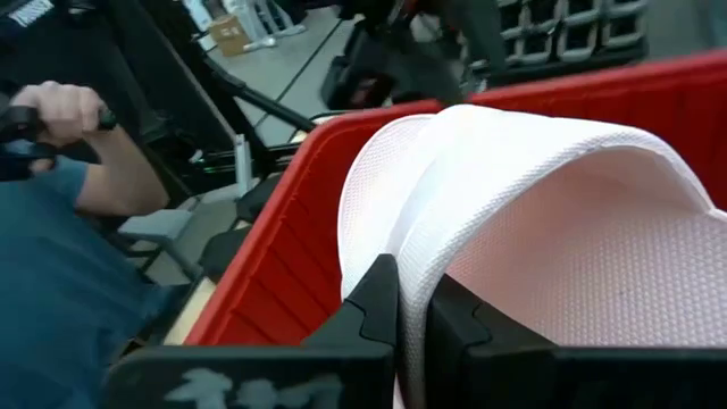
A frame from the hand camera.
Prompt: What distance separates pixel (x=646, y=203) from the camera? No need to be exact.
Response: 12 centimeters.

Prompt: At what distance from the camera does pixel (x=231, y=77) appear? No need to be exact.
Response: 66 centimeters.

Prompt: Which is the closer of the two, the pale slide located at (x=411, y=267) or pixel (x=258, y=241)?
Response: The pale slide located at (x=411, y=267).

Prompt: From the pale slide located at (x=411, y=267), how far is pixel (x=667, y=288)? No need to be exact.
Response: 9 centimeters.

